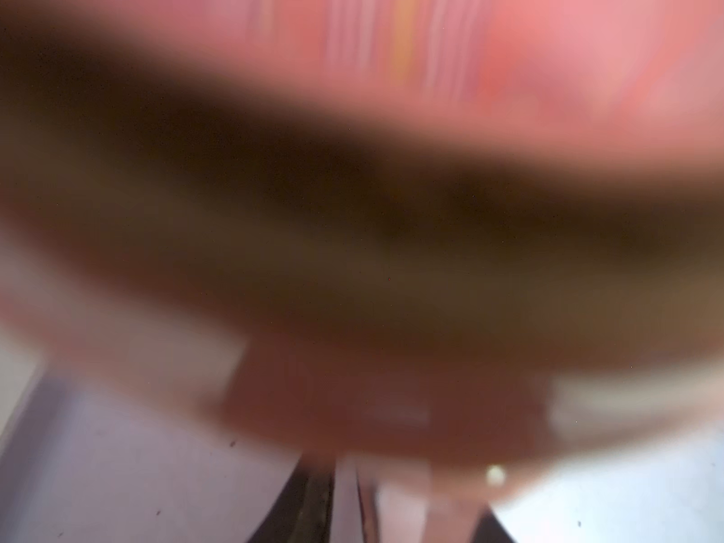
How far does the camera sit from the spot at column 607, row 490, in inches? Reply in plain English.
Looking through the camera, the spot at column 607, row 490 is about 4.5 inches away.
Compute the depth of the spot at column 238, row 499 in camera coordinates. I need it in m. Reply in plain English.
In this image, the depth of the spot at column 238, row 499 is roughly 0.106 meters.
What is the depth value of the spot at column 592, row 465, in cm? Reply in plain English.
The spot at column 592, row 465 sits 11.8 centimeters from the camera.
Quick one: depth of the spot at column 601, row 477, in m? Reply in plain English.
The spot at column 601, row 477 is at a depth of 0.116 meters.
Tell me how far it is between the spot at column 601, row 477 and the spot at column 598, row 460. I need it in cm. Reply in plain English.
A straight line from the spot at column 601, row 477 to the spot at column 598, row 460 would be 0.5 centimeters long.
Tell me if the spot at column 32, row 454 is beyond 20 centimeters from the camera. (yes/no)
no
